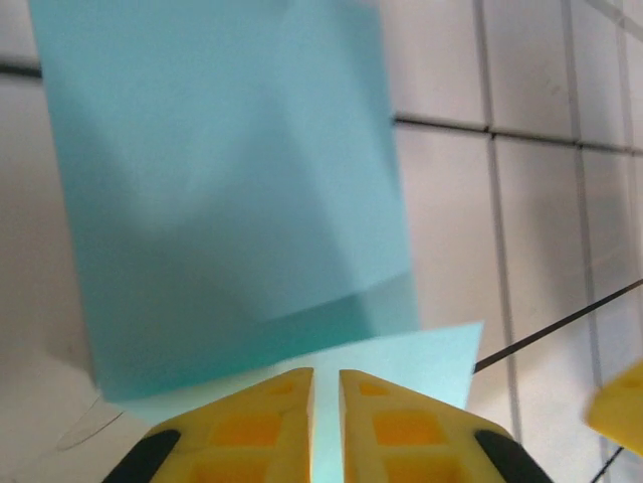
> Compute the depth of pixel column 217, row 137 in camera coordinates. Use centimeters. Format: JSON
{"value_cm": 10.1}
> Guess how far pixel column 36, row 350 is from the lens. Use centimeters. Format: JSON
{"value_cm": 7.7}
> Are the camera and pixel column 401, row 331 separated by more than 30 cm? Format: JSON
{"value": false}
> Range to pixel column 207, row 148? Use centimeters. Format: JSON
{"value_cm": 9.9}
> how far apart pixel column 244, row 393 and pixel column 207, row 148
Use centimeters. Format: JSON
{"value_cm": 5.9}
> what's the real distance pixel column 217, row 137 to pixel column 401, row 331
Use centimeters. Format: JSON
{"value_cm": 8.8}
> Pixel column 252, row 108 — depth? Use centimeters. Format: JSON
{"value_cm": 10.7}
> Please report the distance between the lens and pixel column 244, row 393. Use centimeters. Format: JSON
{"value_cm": 7.7}
